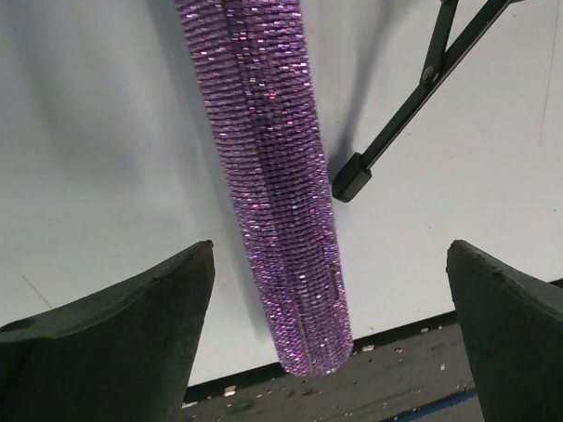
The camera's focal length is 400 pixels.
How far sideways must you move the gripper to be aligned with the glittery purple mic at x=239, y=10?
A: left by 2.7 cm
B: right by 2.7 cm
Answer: A: left by 2.7 cm
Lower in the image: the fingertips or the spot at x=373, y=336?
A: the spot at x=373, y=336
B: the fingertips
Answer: A: the spot at x=373, y=336
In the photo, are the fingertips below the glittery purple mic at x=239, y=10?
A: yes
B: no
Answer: A: yes
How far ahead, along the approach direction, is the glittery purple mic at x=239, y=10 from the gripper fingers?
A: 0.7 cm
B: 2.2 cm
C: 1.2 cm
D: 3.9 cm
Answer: D: 3.9 cm
